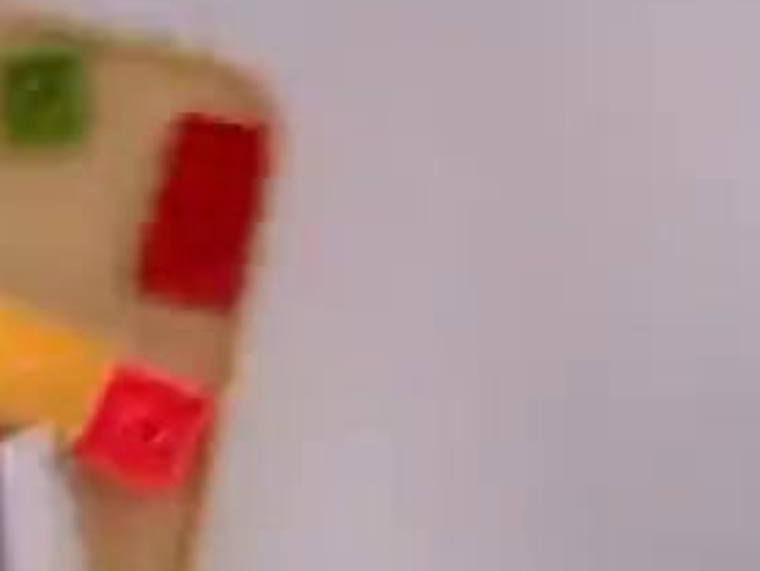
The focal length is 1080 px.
For a two-finger grasp, how wide is the red block at (209,193)?
roughly 32mm

what is distance of the red block at (209,193) to the camera
roughly 360mm

Please compute the straight-line distance between the red block at (209,193) and the pale yellow block at (9,366).
roughly 85mm

